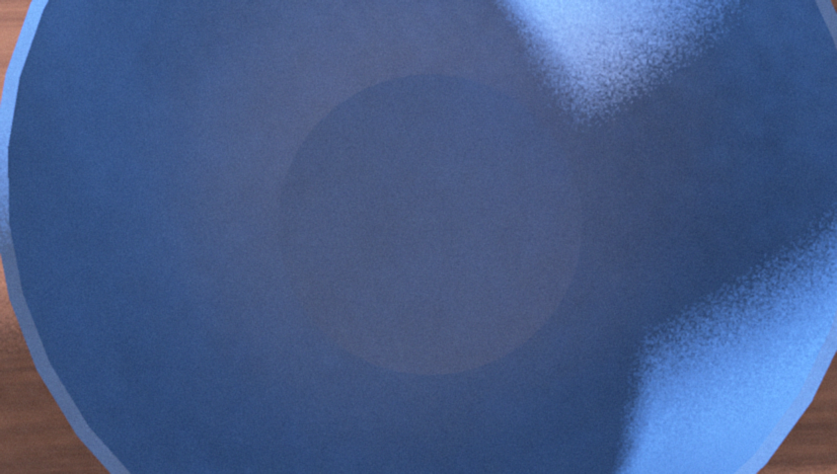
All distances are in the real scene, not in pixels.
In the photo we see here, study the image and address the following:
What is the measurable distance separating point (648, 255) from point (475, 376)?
0.168 ft

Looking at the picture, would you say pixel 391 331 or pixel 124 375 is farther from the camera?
pixel 391 331

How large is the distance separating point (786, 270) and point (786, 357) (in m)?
0.025

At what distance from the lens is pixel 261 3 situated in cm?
49.2

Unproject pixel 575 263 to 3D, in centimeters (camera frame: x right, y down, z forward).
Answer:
(3.8, 0.6, 49.9)

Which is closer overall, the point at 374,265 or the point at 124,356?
the point at 124,356

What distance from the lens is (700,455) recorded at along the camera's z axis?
1.460 feet

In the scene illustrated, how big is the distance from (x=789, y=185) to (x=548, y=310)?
0.070 metres

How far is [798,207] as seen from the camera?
457 millimetres

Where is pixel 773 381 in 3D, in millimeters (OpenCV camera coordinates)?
(77, 31, 441)

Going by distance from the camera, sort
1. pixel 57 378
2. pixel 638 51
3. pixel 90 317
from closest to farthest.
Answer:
1. pixel 57 378
2. pixel 90 317
3. pixel 638 51

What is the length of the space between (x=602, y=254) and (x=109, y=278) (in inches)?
4.72

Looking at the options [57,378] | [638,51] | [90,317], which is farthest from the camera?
[638,51]

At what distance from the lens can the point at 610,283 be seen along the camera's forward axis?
0.495 m

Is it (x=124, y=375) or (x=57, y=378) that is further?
(x=124, y=375)

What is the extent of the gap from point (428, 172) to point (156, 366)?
3.35 inches

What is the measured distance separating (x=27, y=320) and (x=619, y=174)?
6.06 inches

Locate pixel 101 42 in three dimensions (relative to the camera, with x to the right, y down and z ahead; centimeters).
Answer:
(-7.2, -4.4, 46.3)

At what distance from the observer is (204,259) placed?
491 millimetres

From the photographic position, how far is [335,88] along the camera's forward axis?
505mm

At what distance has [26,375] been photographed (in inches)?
19.63

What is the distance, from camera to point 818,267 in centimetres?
44.4

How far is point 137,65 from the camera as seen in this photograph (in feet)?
1.560
